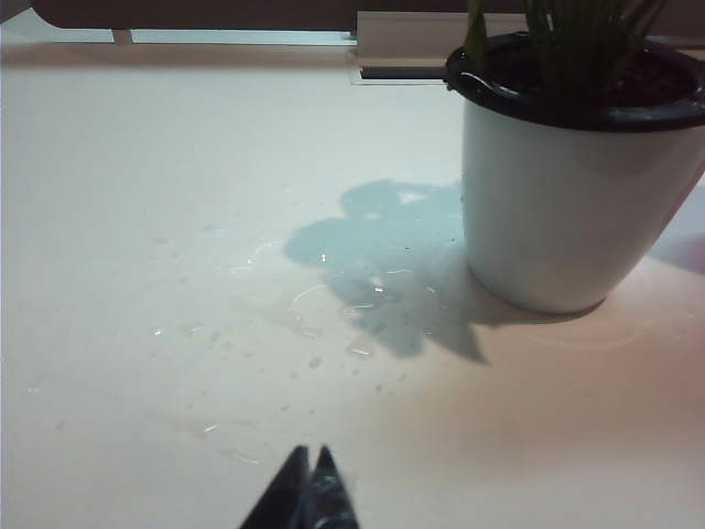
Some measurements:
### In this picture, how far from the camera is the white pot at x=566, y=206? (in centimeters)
In camera coordinates, the white pot at x=566, y=206 has a depth of 23 centimeters.

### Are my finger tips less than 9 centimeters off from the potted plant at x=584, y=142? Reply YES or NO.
NO.

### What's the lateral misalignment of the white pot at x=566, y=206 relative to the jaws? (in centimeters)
The side-to-side move that centers the gripper on the white pot at x=566, y=206 is 10 centimeters right.

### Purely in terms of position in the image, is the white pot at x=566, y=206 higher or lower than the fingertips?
In the image, the white pot at x=566, y=206 appears higher than the fingertips.

